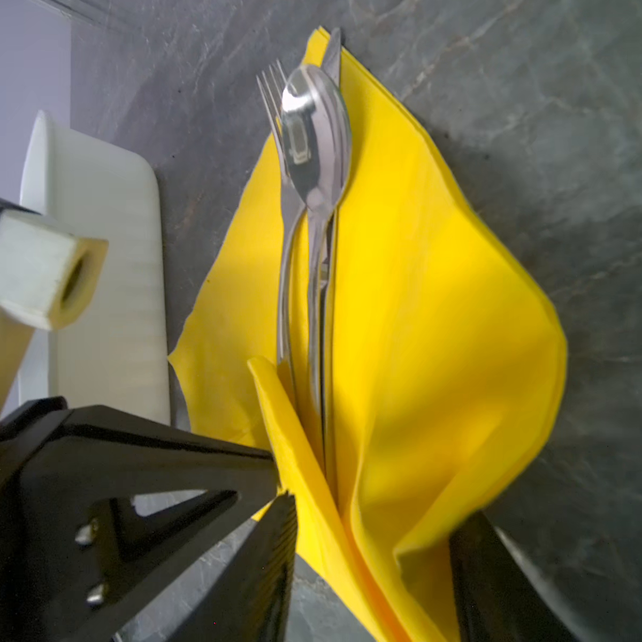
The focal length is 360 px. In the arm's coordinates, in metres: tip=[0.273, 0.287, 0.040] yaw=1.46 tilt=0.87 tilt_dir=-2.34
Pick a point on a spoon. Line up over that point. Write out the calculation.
Spoon: at (314, 114)
Where the gripper would land: (405, 492)
Offset right in the image ≈ -0.029 m
Offset up in the image ≈ 0.112 m
Image right, in the arm's axes = (cos(yaw), sin(yaw)) = (cos(1.46), sin(1.46)) = (0.111, 0.994)
Image up, in the arm's axes = (-sin(yaw), cos(yaw)) = (-0.994, 0.111)
Move = offset right × image right + offset up × image up = -0.029 × (0.111, 0.994) + 0.112 × (-0.994, 0.111) = (-0.115, -0.016) m
Goal = tip + move = (0.273, 0.287) + (-0.115, -0.016) = (0.158, 0.271) m
Length of the move = √((-0.115)² + (-0.016)²) = 0.116 m
Lined up already (within 0.02 m)? 0.116 ≥ 0.02, so no
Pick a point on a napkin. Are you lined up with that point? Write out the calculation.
Napkin: at (449, 339)
Where the gripper would land: (405, 492)
Offset right in the image ≈ 0.013 m
Offset up in the image ≈ 0.042 m
Image right, in the arm's axes = (cos(yaw), sin(yaw)) = (cos(1.46), sin(1.46)) = (0.111, 0.994)
Image up, in the arm's axes = (-sin(yaw), cos(yaw)) = (-0.994, 0.111)
Move = offset right × image right + offset up × image up = 0.013 × (0.111, 0.994) + 0.042 × (-0.994, 0.111) = (-0.040, 0.018) m
Goal = tip + move = (0.273, 0.287) + (-0.040, 0.018) = (0.233, 0.305) m
Length of the move = √((-0.040)² + 0.018²) = 0.044 m
Lined up (within 0.02 m)? 0.044 ≥ 0.02, so no
